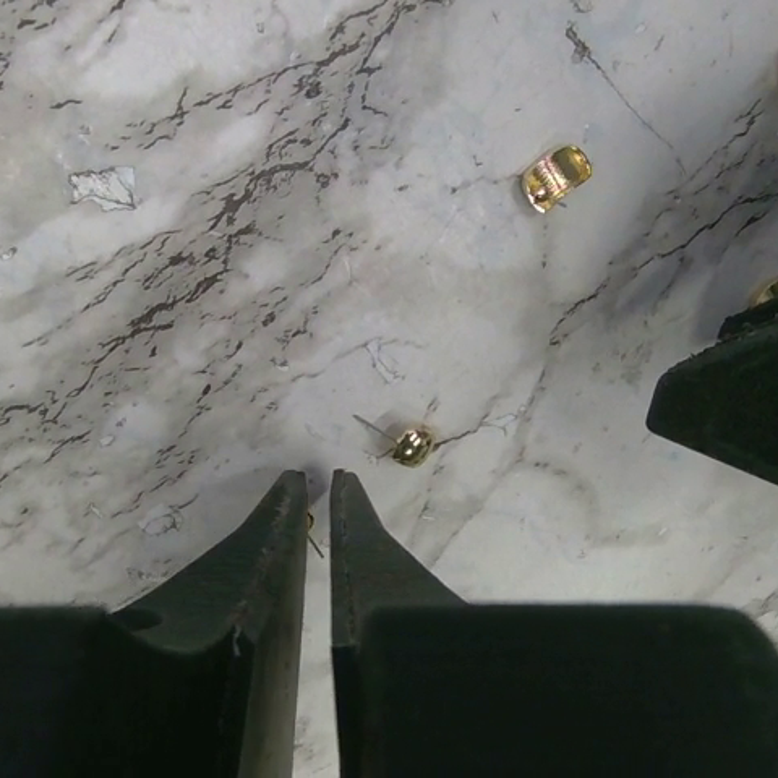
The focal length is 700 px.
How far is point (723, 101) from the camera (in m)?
0.16
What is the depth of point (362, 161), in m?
0.14
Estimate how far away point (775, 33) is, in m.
0.15
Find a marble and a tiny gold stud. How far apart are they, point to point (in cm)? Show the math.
Marble: pixel (81, 242), depth ≈ 13.0 cm
Tiny gold stud: pixel (559, 170), depth ≈ 14.8 cm
Gap across the image ≈ 9.6 cm
Depth gap = 14.8 - 13.0 = 1.8 cm
Distance = √(gap across the image² + depth gap²) = √(9.6² + 1.8²) = 9.8 cm
